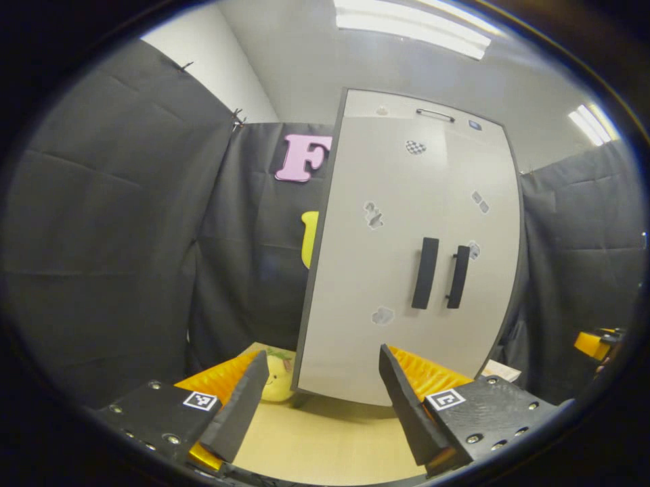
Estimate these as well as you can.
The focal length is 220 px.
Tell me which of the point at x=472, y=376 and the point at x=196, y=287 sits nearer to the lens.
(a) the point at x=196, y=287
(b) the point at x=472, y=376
b
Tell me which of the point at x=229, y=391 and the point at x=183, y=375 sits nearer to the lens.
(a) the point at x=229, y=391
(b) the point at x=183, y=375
a
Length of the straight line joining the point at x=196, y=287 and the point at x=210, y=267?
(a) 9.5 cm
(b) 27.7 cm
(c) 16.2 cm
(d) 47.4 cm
c
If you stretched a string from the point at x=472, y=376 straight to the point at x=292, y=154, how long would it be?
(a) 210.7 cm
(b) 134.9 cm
b
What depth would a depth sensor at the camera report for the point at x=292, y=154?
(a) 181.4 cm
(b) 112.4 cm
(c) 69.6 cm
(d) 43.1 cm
b
